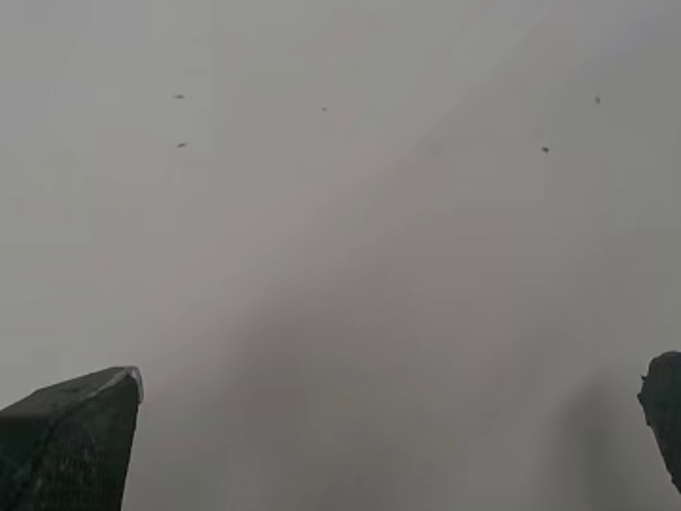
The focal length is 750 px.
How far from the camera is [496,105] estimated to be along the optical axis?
0.483ft

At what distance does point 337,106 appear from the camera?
0.149 metres

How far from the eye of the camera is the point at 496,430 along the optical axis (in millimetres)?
116

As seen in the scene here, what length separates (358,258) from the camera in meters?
0.135

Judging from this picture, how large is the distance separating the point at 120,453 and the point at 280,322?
1.72 inches

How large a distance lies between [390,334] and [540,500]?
0.118ft

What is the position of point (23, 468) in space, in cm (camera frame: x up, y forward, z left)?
(-2.0, 6.7, 2.9)

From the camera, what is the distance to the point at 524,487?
4.39 inches

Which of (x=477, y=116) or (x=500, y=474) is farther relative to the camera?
(x=477, y=116)

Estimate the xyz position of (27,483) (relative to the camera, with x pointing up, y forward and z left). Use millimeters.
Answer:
(-21, 66, 29)

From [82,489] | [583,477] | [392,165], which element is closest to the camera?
[82,489]

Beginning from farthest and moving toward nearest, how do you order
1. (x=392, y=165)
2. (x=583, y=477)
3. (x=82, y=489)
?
1. (x=392, y=165)
2. (x=583, y=477)
3. (x=82, y=489)

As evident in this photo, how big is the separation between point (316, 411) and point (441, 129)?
6.0cm

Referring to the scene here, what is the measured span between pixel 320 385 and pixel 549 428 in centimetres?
3.7

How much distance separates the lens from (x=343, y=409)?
12.1 centimetres

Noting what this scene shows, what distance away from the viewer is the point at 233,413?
4.77 inches

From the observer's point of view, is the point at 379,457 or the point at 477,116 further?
the point at 477,116

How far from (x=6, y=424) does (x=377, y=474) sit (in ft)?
0.197

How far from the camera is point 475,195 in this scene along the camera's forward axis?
0.456 ft

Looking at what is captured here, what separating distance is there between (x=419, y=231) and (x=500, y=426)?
1.53 inches

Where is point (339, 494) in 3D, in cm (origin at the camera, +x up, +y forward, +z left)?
(-3.8, 11.4, 0.0)

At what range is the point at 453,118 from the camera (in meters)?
0.147
